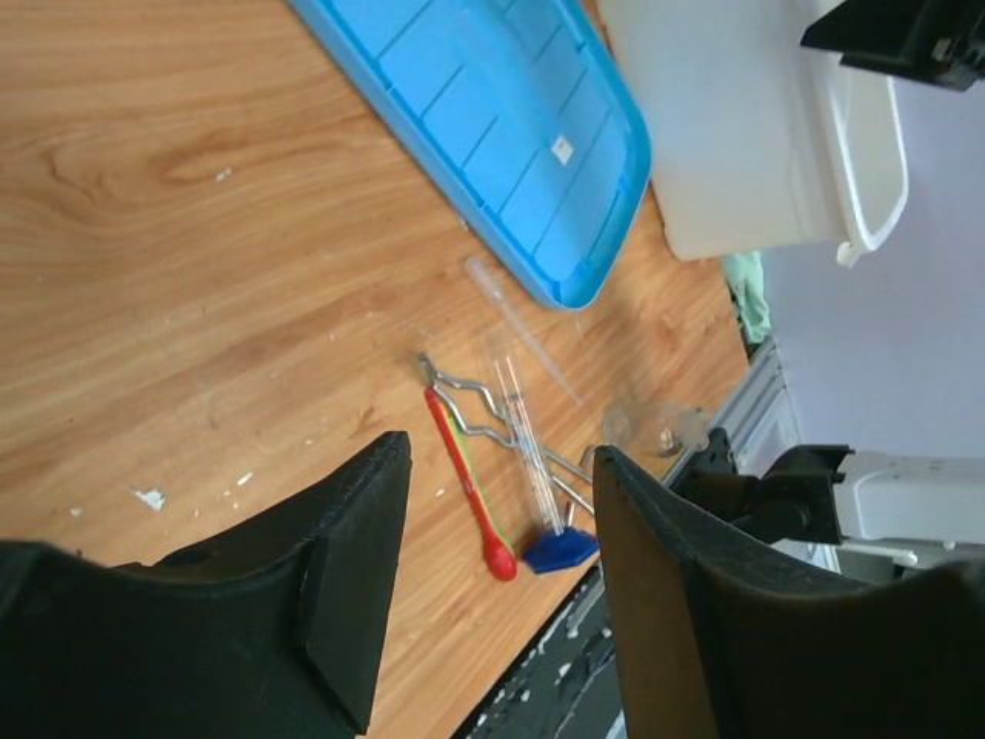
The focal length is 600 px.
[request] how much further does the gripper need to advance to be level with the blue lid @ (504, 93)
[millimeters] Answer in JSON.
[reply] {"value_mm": 360}
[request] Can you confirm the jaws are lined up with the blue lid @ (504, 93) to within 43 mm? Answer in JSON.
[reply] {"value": false}
